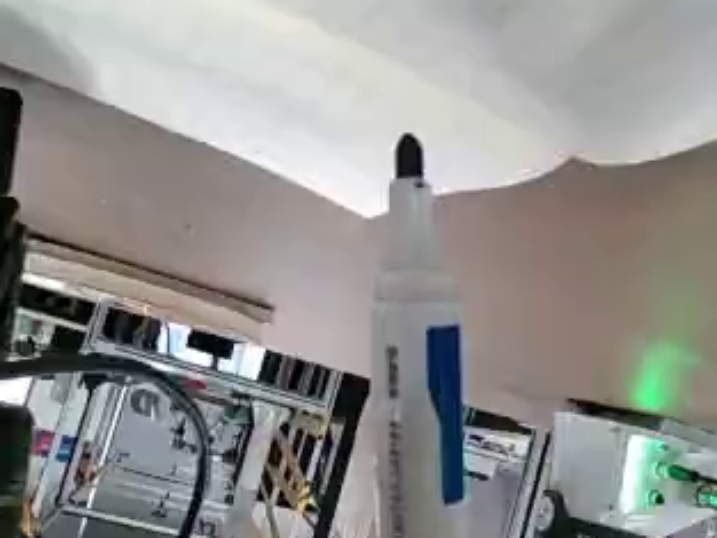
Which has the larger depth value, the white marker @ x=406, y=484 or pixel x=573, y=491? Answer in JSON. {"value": "pixel x=573, y=491"}
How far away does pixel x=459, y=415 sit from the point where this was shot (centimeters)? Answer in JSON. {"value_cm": 12.9}
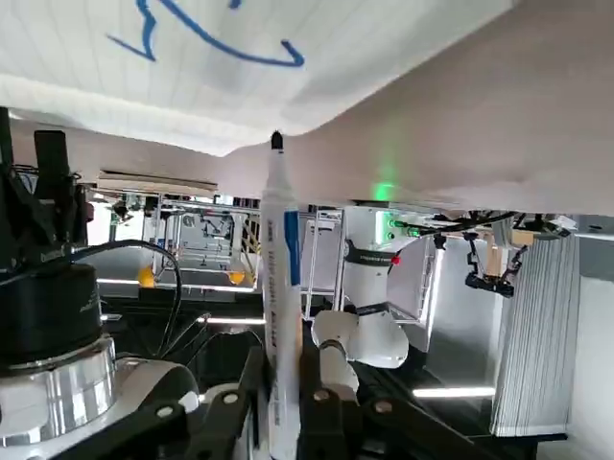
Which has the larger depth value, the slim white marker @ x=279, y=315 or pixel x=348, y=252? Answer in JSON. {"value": "pixel x=348, y=252"}
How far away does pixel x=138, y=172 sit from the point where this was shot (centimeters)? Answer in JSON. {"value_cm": 66.7}
